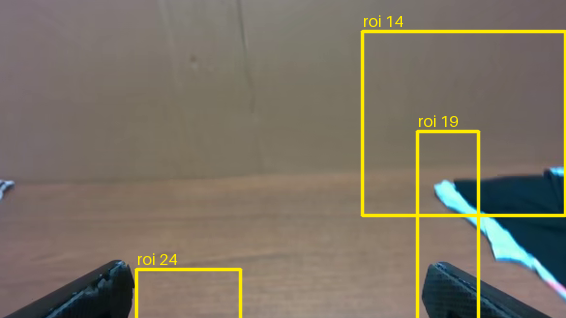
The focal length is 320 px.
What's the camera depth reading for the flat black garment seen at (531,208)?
Looks like 42.0 cm.
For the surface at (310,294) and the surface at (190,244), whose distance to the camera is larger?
Farther: the surface at (190,244)
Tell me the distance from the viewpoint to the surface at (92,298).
I'd say 7.4 cm.
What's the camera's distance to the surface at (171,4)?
About 54.4 cm.
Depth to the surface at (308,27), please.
It's roughly 53.9 cm from the lens.
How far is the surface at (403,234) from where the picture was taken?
It's 42.5 cm away.
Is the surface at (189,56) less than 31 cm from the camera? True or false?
False
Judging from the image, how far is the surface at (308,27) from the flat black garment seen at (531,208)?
Roughly 42.7 cm in a straight line.
